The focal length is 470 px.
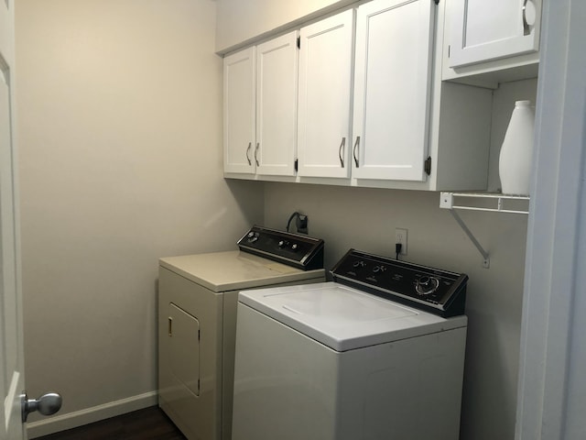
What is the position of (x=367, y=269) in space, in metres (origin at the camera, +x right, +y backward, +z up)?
(0.34, -2.17, -0.23)

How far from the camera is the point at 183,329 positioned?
8.16ft

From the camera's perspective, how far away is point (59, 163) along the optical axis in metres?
2.48

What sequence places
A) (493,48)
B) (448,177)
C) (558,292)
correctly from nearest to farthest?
(558,292) → (493,48) → (448,177)

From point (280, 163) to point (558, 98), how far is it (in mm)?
2011

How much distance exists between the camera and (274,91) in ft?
8.16

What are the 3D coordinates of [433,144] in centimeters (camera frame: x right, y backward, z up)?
(51, -172, 28)

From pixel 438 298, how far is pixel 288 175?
1.01 metres

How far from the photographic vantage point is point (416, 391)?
5.47 ft

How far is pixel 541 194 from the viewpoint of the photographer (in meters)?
0.55

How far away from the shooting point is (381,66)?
1.87 metres

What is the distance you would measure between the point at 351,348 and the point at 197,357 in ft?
3.64

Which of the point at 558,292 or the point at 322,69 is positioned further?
the point at 322,69

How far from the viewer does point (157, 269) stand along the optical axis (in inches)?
112

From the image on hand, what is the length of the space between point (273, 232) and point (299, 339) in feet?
4.13

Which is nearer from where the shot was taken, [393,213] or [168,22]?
[393,213]

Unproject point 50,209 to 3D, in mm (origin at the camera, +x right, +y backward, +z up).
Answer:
(-1272, -2477, 55)

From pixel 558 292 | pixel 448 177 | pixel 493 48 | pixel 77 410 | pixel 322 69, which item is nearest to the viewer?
pixel 558 292

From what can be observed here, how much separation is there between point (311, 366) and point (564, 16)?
4.28 feet

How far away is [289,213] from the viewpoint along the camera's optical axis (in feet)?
9.81

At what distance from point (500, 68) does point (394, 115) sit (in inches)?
17.3

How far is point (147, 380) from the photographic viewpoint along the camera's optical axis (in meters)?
2.87
